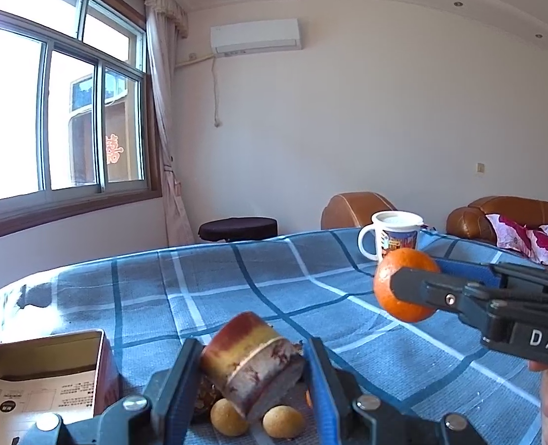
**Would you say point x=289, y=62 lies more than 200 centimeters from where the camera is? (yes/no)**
Yes.

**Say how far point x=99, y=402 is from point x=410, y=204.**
Roughly 275.4 centimeters in a straight line.

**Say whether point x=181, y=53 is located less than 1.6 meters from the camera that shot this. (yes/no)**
No.

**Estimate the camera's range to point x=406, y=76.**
About 237.1 centimeters.

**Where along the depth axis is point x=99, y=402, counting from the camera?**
About 14.3 centimeters from the camera.

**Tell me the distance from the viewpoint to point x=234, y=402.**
The camera is 9.1 centimeters from point x=234, y=402.

